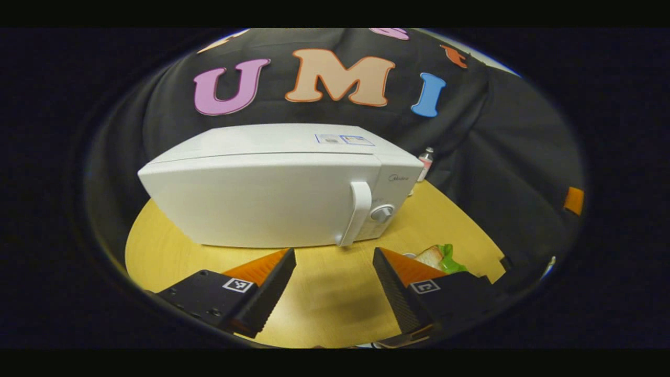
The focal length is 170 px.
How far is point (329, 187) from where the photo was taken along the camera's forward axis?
20.6 cm

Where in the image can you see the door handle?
(357, 212)

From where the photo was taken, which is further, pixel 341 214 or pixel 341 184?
pixel 341 214

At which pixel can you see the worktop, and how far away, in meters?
(324, 293), 0.241 meters

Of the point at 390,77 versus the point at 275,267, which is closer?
the point at 275,267

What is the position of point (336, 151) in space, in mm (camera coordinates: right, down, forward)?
(2, -57, 206)

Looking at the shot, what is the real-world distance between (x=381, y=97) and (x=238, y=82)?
0.498m

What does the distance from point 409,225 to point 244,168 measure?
0.415 m

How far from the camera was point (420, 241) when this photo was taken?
1.207ft

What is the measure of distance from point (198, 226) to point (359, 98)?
2.005ft

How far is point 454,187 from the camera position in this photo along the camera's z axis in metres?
0.740

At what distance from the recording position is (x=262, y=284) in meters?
0.082

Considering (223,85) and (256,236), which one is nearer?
(256,236)

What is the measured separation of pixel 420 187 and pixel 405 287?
23.98 inches

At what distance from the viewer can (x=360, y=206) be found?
0.207 m

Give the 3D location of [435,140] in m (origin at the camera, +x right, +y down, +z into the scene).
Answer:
(0.428, -0.247, 0.589)

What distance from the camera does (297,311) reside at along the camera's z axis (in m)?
0.203

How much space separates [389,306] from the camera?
0.220m

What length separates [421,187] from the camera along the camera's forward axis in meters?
0.610
